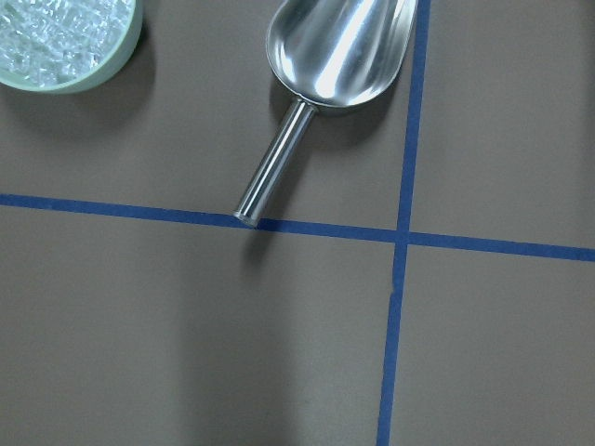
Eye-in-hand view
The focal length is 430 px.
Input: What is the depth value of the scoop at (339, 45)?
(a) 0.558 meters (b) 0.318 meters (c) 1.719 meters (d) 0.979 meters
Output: (b) 0.318 meters
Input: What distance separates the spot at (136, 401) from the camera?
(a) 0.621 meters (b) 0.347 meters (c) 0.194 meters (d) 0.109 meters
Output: (b) 0.347 meters
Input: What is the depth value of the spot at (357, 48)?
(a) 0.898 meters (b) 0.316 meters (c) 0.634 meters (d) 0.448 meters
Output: (b) 0.316 meters
